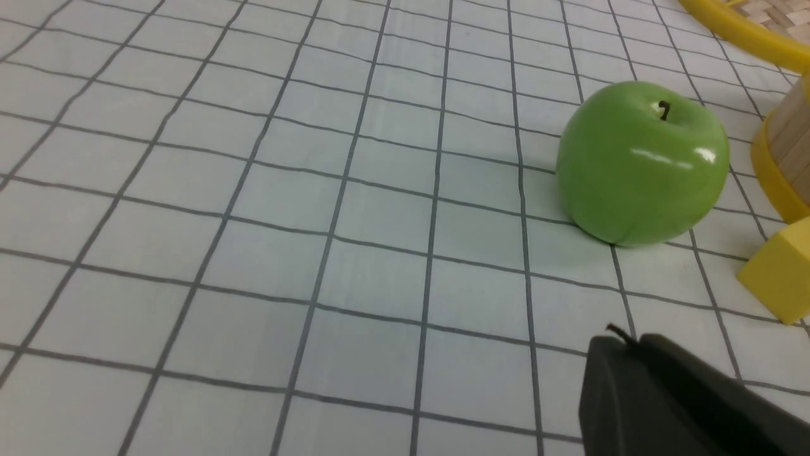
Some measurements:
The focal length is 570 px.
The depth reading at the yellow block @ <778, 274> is 0.28 m.
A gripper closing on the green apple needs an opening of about 0.08 m.
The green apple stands 0.07 m high.
